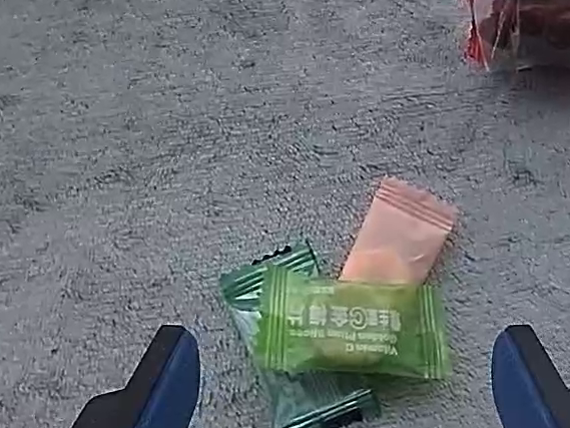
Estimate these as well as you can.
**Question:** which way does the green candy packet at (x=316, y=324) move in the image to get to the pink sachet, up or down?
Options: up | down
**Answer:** up

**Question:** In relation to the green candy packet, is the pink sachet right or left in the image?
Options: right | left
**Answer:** right

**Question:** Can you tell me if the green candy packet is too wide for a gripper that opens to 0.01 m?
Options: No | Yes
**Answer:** Yes

